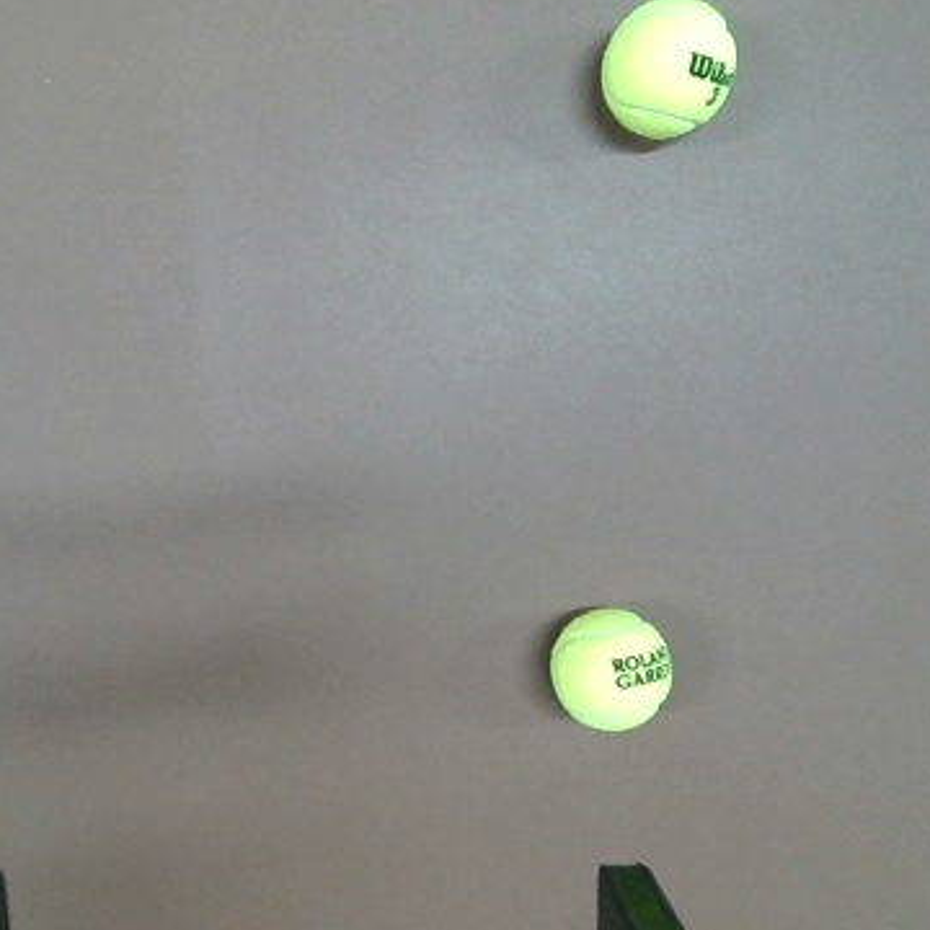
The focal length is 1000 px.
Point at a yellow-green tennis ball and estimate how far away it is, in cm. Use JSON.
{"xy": [670, 52], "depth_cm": 48.6}
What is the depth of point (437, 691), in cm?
60.5
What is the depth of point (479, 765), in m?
0.61
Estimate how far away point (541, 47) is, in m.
0.55
